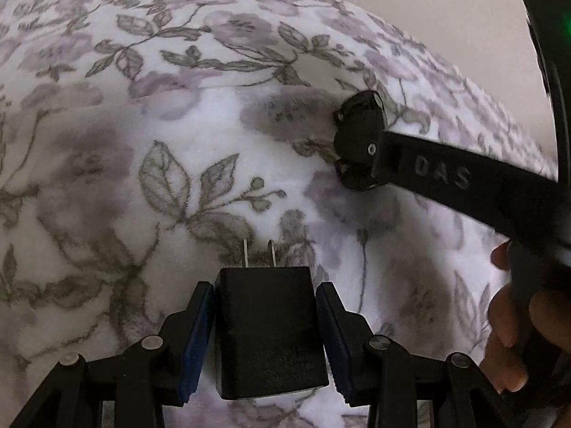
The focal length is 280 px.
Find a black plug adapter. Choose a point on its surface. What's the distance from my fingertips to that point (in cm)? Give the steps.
Where the fingertips would meet: at (262, 291), depth ≈ 13.1 cm
Black plug adapter: at (268, 334), depth ≈ 10.1 cm
Forward = object depth − fingertip depth = 10.1 − 13.1 = -3.0 cm
Right of the fingertips ≈ 0.2 cm
Down from the fingertips ≈ 0.9 cm
Total distance = √(forward² + right² + down²) = √((-3.0)² + 0.2² + 0.9²) = 3.1 cm
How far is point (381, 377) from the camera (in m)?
0.062
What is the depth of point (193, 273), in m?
0.125
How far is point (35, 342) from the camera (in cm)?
9.1
